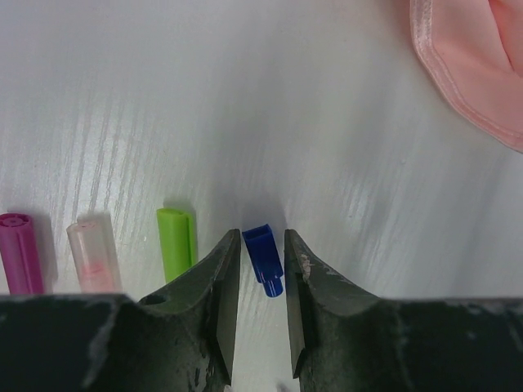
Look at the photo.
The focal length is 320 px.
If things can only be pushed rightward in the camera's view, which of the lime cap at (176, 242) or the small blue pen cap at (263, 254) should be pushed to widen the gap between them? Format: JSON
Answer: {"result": "the small blue pen cap"}
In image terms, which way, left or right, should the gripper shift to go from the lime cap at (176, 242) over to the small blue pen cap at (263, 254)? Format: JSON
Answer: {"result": "right"}
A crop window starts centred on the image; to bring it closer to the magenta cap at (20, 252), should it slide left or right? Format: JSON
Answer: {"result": "left"}
